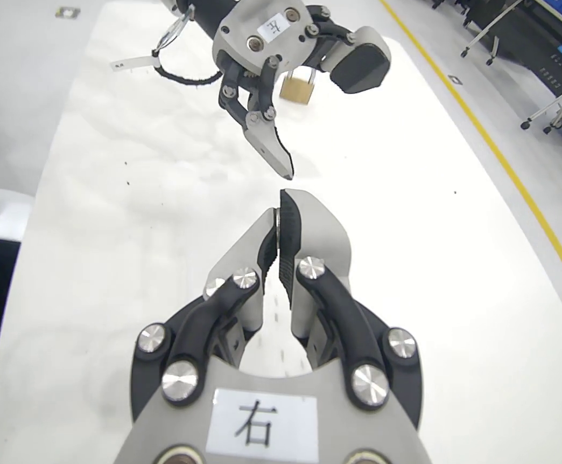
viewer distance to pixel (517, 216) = 1.538 m.
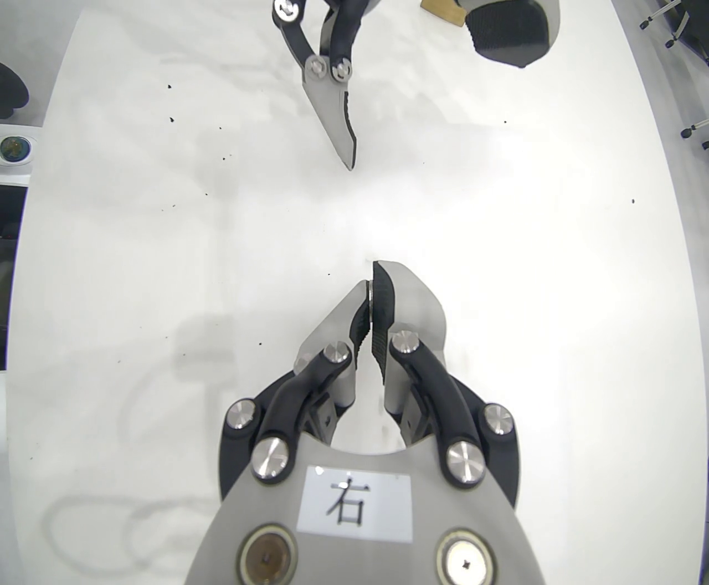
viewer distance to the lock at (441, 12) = 0.229 m.
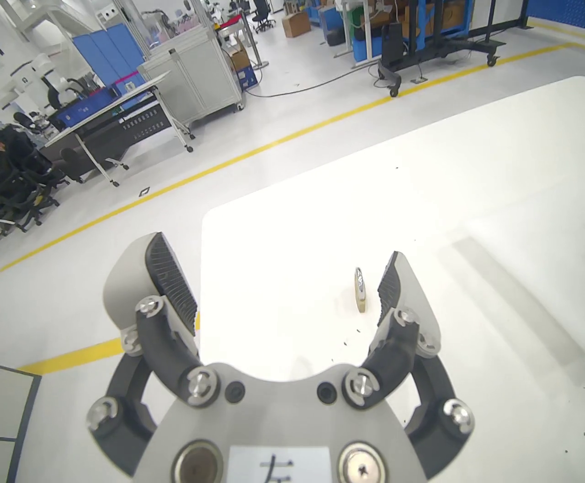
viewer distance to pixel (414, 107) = 1.719 m.
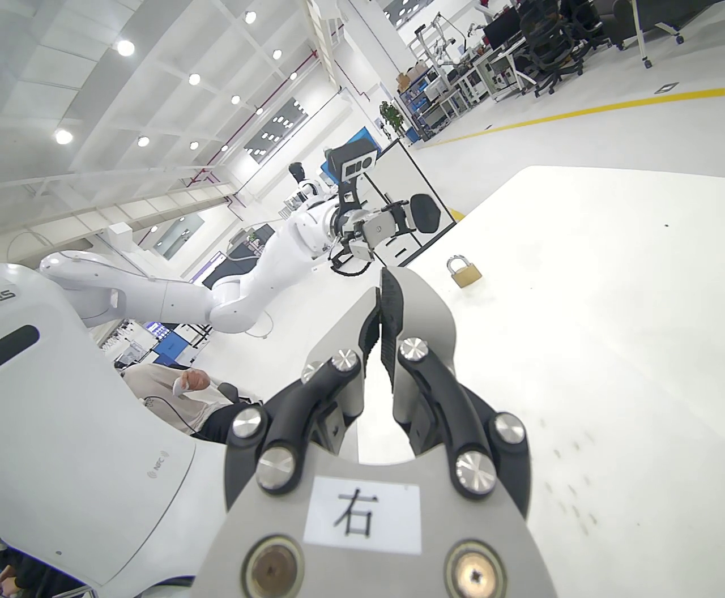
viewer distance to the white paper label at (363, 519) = 0.051 m.
